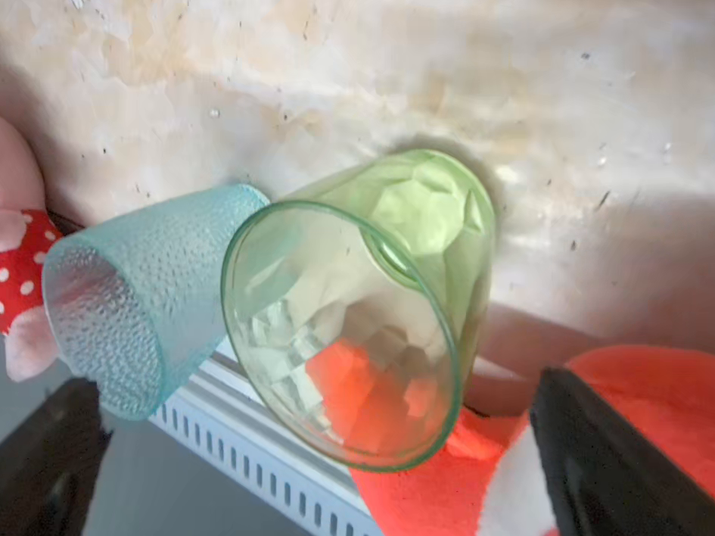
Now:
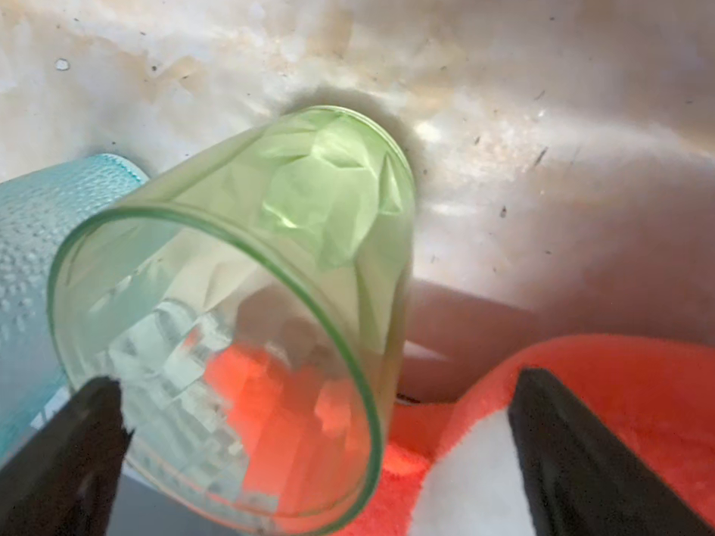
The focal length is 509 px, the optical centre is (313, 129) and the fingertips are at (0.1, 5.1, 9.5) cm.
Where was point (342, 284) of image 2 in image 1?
[430, 269]
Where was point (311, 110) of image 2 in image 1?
[410, 151]
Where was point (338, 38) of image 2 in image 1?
[434, 96]
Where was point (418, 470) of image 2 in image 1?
[493, 454]
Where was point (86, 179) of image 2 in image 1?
[230, 201]
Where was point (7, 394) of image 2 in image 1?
[178, 349]
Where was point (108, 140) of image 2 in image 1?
[243, 173]
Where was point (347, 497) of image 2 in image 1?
[427, 443]
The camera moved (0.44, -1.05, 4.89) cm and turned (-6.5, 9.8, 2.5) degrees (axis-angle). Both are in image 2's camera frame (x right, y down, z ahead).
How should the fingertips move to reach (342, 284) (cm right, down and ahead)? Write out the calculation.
Same point in image 1: (430, 269)
Lens distortion: small
With the camera's turn undone = (430, 269) rotated by (6.5, -9.8, -2.5) degrees = (344, 203)
Disparity in y = 203 - 284 = -81 px
Pixels from centre = 203 - 129 = 74 px
Depth = (focal length * move down - pixels from centre * move ahead) / disparity = (509 * (-1.05) - 74 * 4.89) / (-81) = (-534.45 - 361.86) / (-81) = -896.31 / (-81) = 11.1 cm
Right of the camera ~ 0.6 cm
Down from the camera ~ 3.2 cm
From the fingertips = (right, down, depth) - fingertips = (0.6, 3.2, 11.1) - (0.1, 5.1, 9.5) = (0.5, -1.9, 1.6) cm
Between the fingers? no
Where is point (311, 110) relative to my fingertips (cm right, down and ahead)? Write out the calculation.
Same point in image 1: (410, 151)
Lens distortion: small, but non-square pixels can throw off triangulation
Depth ~ 17.2 cm
Right of the camera = (x - centre x) * depth / focal length = (311 - 313) * 17.2 / 509 = -0.1 cm
Down from the camera = (y - centre y) * depth / focal length = (110 - 129) * 17.2 / 509 = -0.6 cm
From the fingertips = (right, down, depth) - fingertips = (-0.1, -0.6, 17.2) - (0.1, 5.1, 9.5) = (-0.2, -5.7, 7.7) cm
Between the fingers? no
